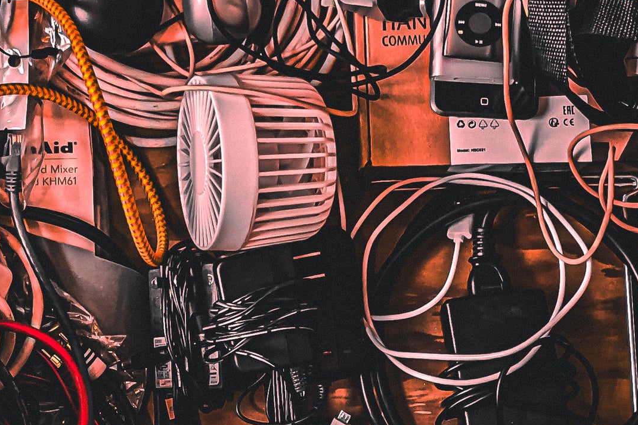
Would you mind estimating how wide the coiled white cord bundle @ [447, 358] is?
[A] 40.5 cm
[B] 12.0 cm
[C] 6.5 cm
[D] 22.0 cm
B
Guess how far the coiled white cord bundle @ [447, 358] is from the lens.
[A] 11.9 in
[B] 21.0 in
B
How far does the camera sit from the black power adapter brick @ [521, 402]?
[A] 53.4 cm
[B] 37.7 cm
A
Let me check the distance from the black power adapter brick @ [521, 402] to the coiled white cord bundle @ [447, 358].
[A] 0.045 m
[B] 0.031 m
A
